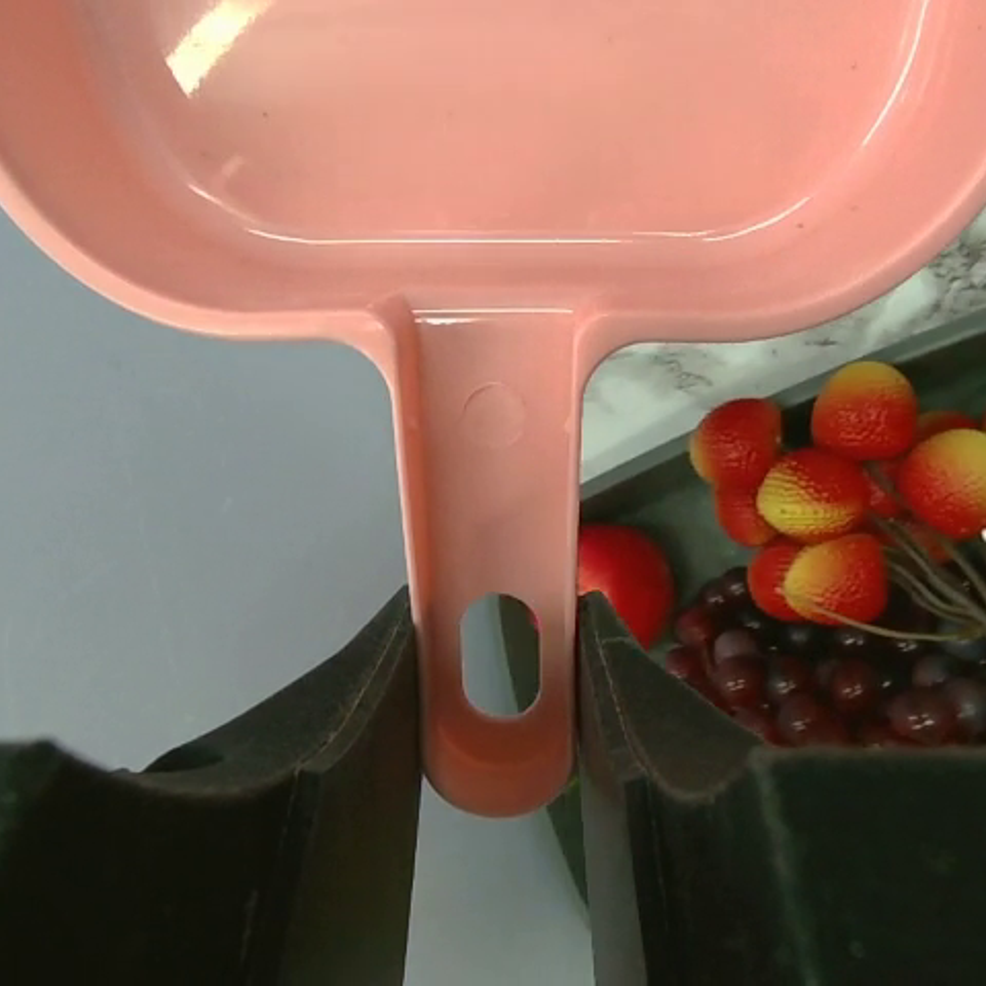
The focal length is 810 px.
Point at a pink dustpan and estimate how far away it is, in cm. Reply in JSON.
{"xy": [481, 194], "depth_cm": 12.8}
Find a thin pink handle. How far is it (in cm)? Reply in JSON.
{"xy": [485, 389], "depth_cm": 11.4}
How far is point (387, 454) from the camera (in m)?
0.489
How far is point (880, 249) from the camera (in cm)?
10.6
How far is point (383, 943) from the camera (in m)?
0.091
